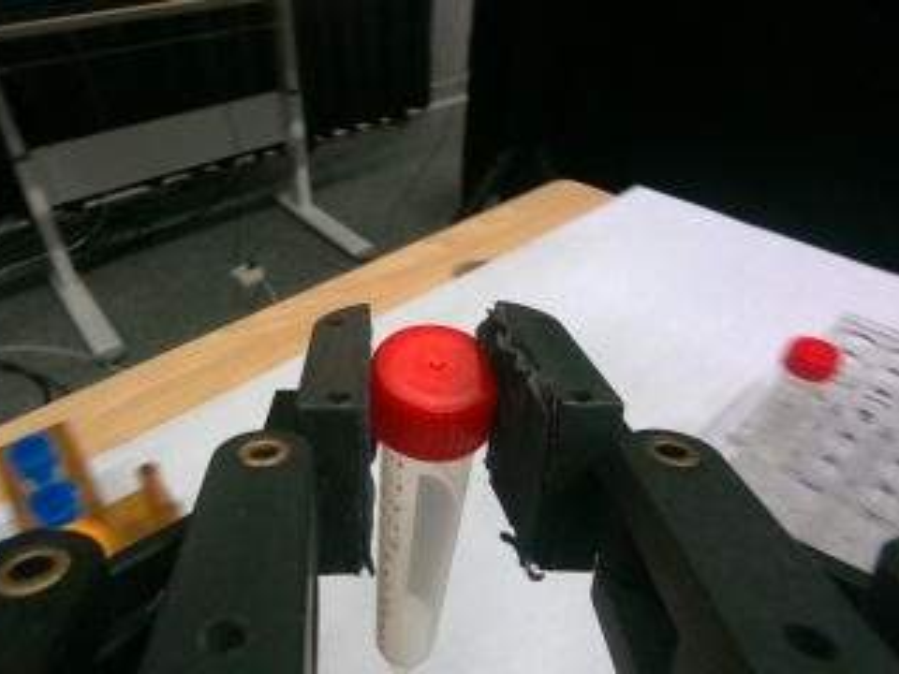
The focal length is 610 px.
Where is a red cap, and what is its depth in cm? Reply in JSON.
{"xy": [434, 400], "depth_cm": 8.4}
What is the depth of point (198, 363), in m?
0.497
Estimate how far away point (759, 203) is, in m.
0.992
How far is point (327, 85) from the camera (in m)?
2.347
